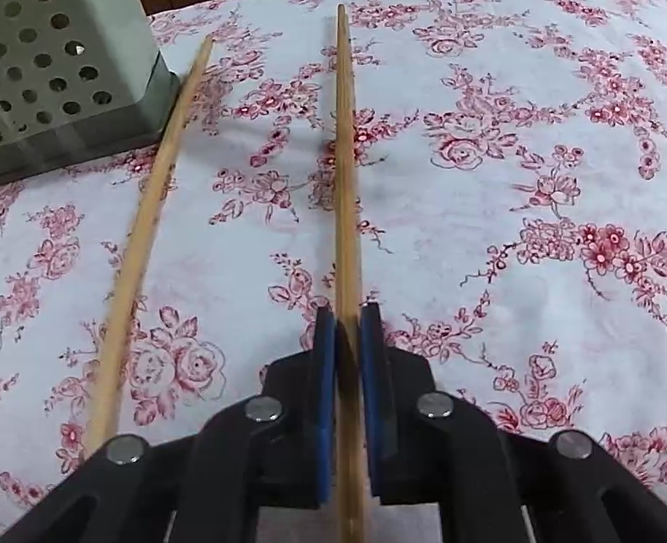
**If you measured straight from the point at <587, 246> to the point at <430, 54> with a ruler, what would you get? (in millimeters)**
127 mm

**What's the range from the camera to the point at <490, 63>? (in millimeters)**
194 mm

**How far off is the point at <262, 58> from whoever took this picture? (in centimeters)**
21.9 cm

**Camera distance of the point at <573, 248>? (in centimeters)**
13.6 cm

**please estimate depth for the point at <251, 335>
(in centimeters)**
13.8 cm

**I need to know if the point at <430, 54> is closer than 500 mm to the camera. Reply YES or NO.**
YES

